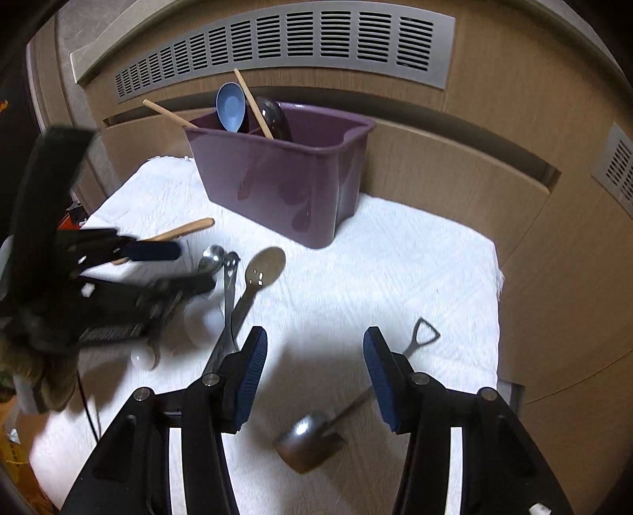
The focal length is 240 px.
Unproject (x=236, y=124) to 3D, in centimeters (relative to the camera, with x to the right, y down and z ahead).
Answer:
(-8.9, -16.4, 23.3)

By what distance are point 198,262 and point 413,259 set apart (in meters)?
0.207

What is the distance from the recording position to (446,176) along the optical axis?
219 millimetres

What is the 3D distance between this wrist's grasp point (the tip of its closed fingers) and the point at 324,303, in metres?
0.063

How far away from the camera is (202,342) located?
0.557 feet

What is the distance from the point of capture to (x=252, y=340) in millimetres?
103

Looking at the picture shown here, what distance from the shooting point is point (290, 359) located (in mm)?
164

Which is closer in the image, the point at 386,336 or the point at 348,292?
the point at 386,336

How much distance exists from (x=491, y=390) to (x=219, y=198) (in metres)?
0.288

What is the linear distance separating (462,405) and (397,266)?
0.522ft

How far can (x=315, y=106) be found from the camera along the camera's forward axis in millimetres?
204

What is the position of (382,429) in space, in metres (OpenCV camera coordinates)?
(0.045, 0.108, 0.133)

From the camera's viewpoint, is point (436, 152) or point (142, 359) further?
point (436, 152)

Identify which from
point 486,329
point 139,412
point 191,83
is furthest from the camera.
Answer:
point 191,83

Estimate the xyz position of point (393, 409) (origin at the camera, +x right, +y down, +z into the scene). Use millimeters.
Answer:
(26, 46, 67)

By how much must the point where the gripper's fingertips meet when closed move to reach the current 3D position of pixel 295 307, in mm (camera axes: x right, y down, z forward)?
(-17, -6, 61)

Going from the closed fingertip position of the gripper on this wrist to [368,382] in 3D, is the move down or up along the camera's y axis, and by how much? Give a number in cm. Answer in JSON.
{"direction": "down", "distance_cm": 4.3}

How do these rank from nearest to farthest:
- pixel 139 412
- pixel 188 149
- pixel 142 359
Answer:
pixel 139 412
pixel 142 359
pixel 188 149

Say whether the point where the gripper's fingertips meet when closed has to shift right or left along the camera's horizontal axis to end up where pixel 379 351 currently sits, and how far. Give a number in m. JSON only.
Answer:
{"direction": "right", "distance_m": 0.026}

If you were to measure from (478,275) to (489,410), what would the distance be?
0.191 m

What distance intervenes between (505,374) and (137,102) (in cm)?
103.7

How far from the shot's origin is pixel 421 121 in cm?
19.4

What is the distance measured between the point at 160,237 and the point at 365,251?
0.728 feet

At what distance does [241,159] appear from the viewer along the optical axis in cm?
18.7

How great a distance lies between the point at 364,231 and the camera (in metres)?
0.240

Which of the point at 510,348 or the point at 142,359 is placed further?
the point at 510,348

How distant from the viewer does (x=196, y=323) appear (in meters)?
0.178
